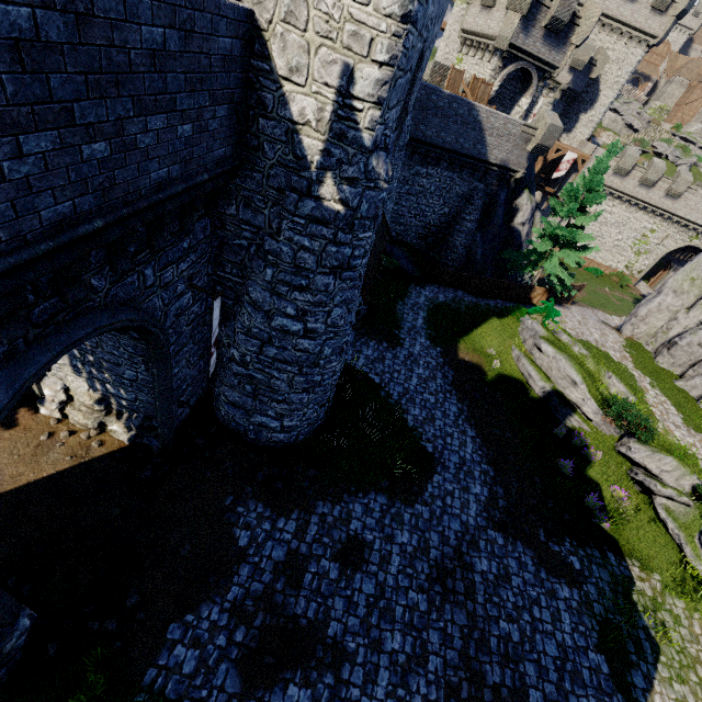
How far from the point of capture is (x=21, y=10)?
302 centimetres

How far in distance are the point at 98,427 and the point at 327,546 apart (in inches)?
321

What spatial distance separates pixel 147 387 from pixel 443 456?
436 inches

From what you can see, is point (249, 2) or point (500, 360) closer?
point (249, 2)

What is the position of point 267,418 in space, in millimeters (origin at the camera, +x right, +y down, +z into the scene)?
(-2867, 2305, 11992)

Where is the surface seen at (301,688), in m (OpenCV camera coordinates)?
(-1.17, 7.92, 8.24)

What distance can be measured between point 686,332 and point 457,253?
48.0 feet

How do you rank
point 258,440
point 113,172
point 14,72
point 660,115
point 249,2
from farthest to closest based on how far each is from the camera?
point 660,115 > point 258,440 > point 249,2 > point 113,172 > point 14,72

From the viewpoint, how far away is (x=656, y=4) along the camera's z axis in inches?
1291

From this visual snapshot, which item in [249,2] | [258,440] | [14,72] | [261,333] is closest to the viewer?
[14,72]

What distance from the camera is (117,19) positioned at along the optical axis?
3.88m

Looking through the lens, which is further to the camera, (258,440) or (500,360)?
(500,360)

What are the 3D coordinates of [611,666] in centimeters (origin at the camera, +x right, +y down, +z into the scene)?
(763, 924, 1028)

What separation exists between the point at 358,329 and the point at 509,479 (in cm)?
999

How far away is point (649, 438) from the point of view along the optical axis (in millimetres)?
15539

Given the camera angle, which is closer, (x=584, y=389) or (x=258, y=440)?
(x=258, y=440)

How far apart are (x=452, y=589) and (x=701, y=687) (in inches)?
316

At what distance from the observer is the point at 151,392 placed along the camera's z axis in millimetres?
9859

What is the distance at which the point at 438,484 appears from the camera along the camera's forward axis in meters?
13.4

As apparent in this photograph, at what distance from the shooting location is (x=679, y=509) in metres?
14.0

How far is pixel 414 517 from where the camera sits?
12.2 m

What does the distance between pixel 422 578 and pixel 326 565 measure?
307 cm

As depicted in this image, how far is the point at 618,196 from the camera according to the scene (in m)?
38.1
